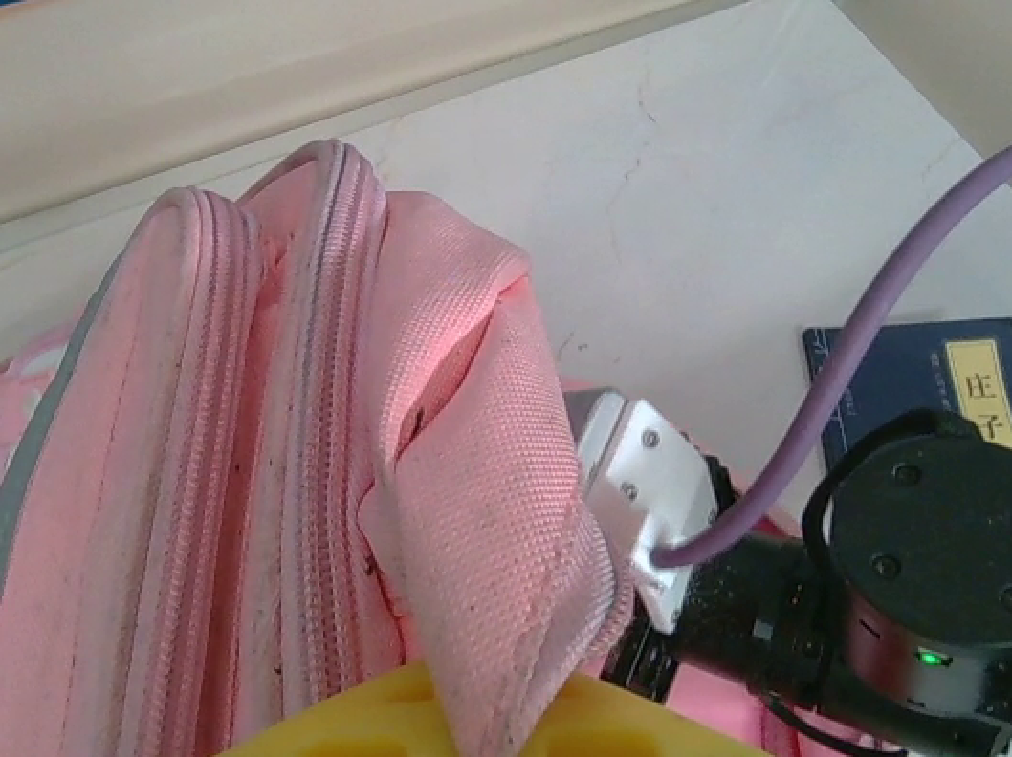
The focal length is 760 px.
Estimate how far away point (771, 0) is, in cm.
66.6
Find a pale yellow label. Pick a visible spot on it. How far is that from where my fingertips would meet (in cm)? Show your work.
Where the fingertips would meet: pixel (484, 691), depth ≈ 9.4 cm
Pale yellow label: pixel (974, 360), depth ≈ 49.1 cm
Ahead = object depth - fingertip depth = 49.1 - 9.4 = 39.7 cm
Right of the fingertips ≈ 33.0 cm
Down from the fingertips ≈ -6.9 cm
Distance = √(ahead² + right² + down²) = √(39.7² + 33.0² + (-6.9)²) = 52.1 cm
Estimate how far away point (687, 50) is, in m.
0.627
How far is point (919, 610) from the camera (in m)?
0.177
